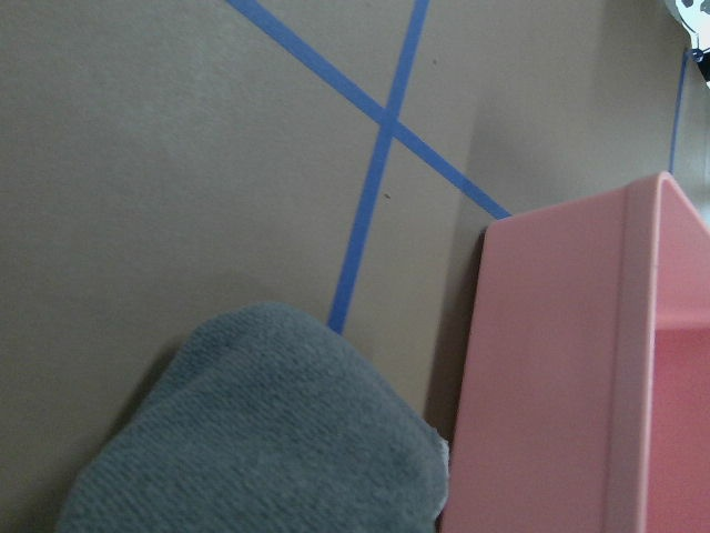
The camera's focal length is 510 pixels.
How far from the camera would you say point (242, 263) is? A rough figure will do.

About 21 cm from the camera.

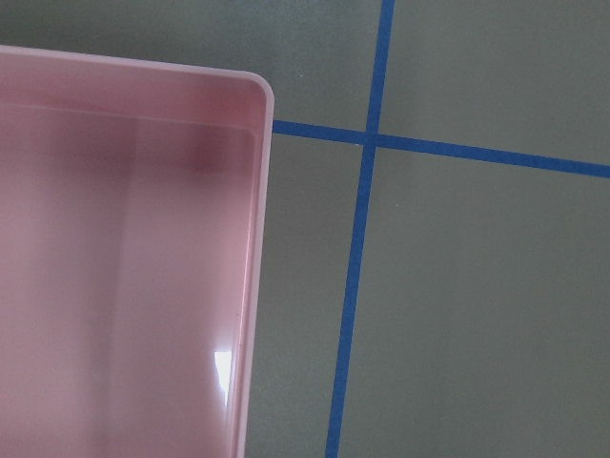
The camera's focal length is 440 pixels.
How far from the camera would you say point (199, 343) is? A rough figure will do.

About 34 cm from the camera.

